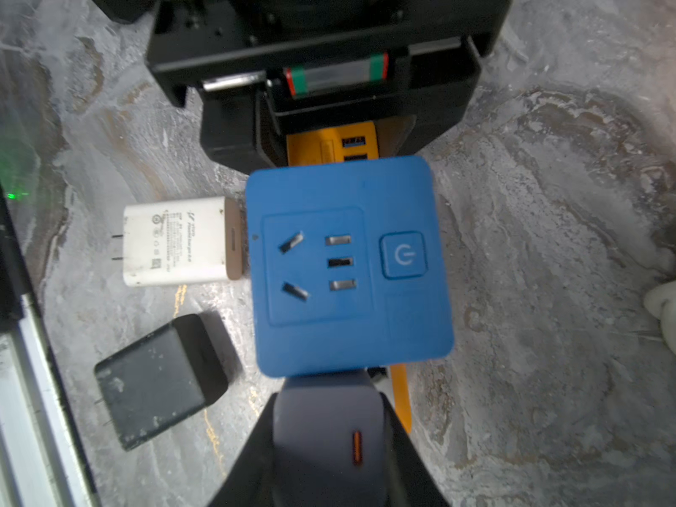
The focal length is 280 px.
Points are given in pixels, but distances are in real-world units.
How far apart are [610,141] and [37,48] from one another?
0.386m

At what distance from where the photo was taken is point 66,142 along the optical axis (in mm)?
183

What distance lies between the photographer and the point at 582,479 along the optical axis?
167mm

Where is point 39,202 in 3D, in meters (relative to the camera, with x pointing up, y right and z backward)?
(0.031, -0.197, -0.182)

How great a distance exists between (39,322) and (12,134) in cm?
12.1

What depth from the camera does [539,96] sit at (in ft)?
0.608

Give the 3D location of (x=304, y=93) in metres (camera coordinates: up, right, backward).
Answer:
(0.046, -0.010, -0.087)

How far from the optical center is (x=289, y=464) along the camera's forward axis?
2.81 inches

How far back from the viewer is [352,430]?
7.3 cm

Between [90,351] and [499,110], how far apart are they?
0.296 meters

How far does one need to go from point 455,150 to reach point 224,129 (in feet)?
0.476

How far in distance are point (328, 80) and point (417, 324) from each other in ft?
0.234

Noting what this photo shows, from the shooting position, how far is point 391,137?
4.85 inches

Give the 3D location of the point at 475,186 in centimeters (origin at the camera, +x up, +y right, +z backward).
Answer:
(4.0, 8.7, -18.1)

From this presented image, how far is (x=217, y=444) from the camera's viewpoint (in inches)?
6.62

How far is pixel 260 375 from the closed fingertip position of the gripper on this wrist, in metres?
0.090

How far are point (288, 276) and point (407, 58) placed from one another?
6.7 cm

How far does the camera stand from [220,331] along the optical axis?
173 millimetres

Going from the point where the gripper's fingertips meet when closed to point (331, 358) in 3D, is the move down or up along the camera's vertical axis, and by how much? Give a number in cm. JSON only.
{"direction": "up", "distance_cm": 2.2}

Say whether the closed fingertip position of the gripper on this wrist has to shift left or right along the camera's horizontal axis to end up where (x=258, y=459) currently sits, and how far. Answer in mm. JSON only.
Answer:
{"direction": "left", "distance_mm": 17}

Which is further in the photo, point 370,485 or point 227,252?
point 227,252

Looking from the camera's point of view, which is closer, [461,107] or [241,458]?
[241,458]

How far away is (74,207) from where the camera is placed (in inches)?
7.11

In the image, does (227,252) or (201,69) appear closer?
(201,69)

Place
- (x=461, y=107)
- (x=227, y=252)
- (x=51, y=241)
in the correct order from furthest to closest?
1. (x=51, y=241)
2. (x=227, y=252)
3. (x=461, y=107)

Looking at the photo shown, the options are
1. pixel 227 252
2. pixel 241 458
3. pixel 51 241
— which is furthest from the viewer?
pixel 51 241

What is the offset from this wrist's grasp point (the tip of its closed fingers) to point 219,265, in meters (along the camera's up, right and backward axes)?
(0.043, -0.063, -0.056)
